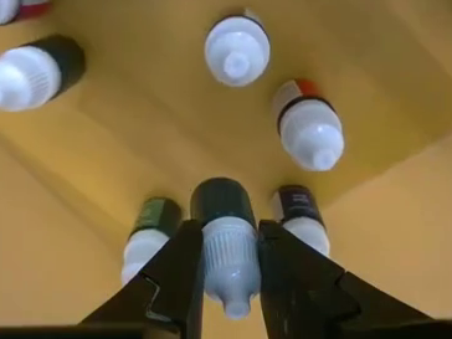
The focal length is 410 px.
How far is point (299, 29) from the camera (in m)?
0.137
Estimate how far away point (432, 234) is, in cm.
16.6
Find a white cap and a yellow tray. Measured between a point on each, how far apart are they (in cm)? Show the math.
White cap: pixel (239, 41), depth ≈ 10.1 cm
Yellow tray: pixel (149, 131), depth ≈ 15.9 cm
Gap across the image ≈ 3.4 cm
Depth gap = 15.9 − 10.1 = 5.8 cm
Total distance = √(gap across the image² + depth gap²) = √(3.4² + 5.8²) = 6.7 cm
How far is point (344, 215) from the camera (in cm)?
16.6
